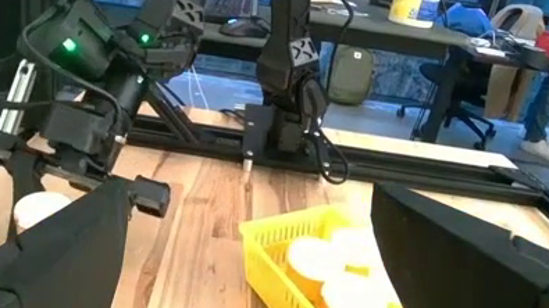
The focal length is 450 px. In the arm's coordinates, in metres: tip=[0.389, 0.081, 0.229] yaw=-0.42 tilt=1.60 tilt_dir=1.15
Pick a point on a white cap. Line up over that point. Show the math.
White cap: at (36, 204)
Going straight down, the gripper lands: below the image
Error right in the image: about -0.146 m
Error up in the image: about 0.236 m
Image right, in the arm's axes = (cos(yaw), sin(yaw)) = (cos(-0.42), sin(-0.42)) = (0.913, -0.408)
Image up, in the arm's axes = (-sin(yaw), cos(yaw)) = (0.408, 0.913)
Move = error right * image right + error up * image up = -0.146 * (0.913, -0.408) + 0.236 * (0.408, 0.913) = (-0.037, 0.275) m
New position = tip + move = (0.389, 0.081) + (-0.037, 0.275) = (0.352, 0.356) m
Length of the move = sqrt((-0.037)^2 + 0.275^2) = 0.277 m
Lined up before moving (within 0.02 m)? 0.277 >= 0.02, so no
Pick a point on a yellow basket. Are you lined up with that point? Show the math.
Yellow basket: at (268, 232)
Going straight down, the gripper lands: below the image
Error right in the image: about 0.059 m
Error up in the image: about 0.266 m
Image right, in the arm's axes = (cos(yaw), sin(yaw)) = (cos(-0.42), sin(-0.42)) = (0.913, -0.408)
Image up, in the arm's axes = (-sin(yaw), cos(yaw)) = (0.408, 0.913)
Move = error right * image right + error up * image up = 0.059 * (0.913, -0.408) + 0.266 * (0.408, 0.913) = (0.162, 0.219) m
New position = tip + move = (0.389, 0.081) + (0.162, 0.219) = (0.551, 0.300) m
Length of the move = sqrt(0.162^2 + 0.219^2) = 0.272 m
Lined up (within 0.02 m)? 0.272 >= 0.02, so no
